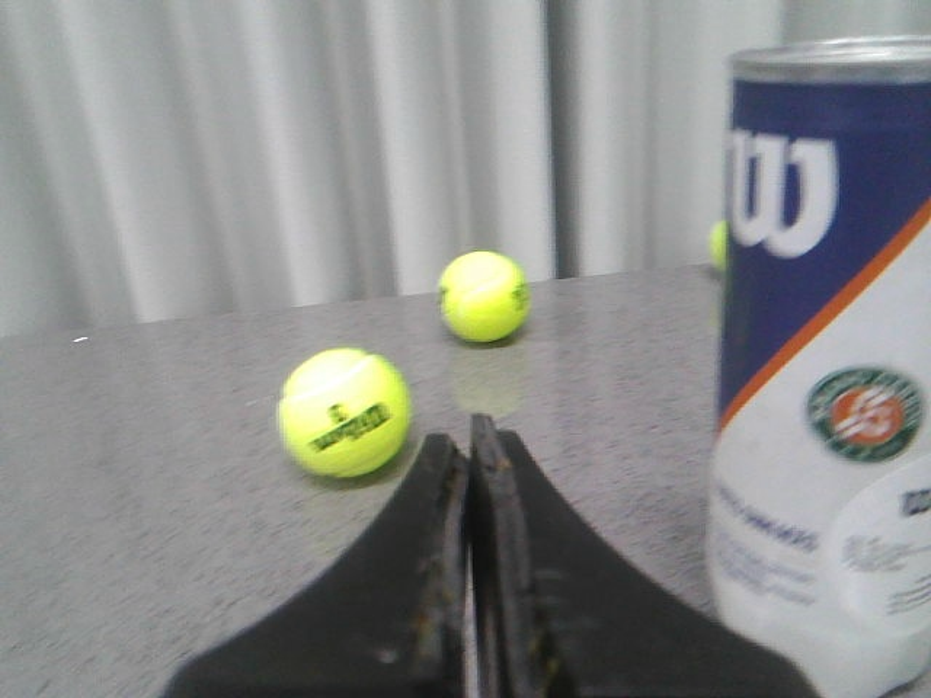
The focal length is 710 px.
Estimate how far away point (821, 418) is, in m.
0.199
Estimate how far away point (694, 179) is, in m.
0.679
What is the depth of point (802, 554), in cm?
21.7
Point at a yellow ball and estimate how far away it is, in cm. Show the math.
Pixel: (344, 406)
Edge pixels: (278, 412), (409, 412)
Apparent span = 409 − 278 = 131 px
Actual span ≈ 6.7 cm
Depth = focal length × actual span ÷ apparent span = 710 × 6.7 ÷ 131 = 36.3 cm
